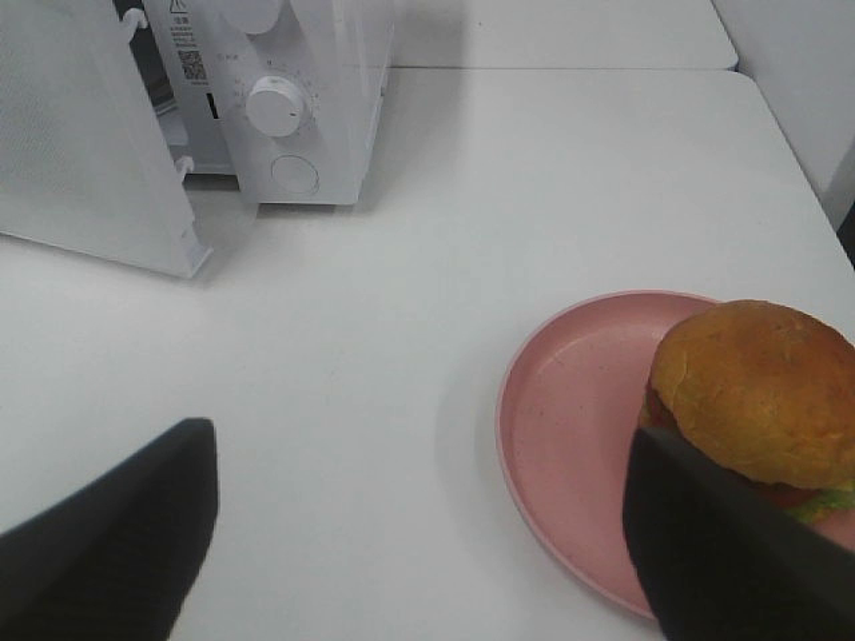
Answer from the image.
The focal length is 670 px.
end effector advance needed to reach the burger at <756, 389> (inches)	5.7
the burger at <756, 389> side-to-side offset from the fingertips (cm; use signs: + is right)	14.0
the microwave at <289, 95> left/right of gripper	left
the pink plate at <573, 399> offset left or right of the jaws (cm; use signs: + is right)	9.2
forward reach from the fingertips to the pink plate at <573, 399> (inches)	9.8
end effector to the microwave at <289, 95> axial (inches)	14.3
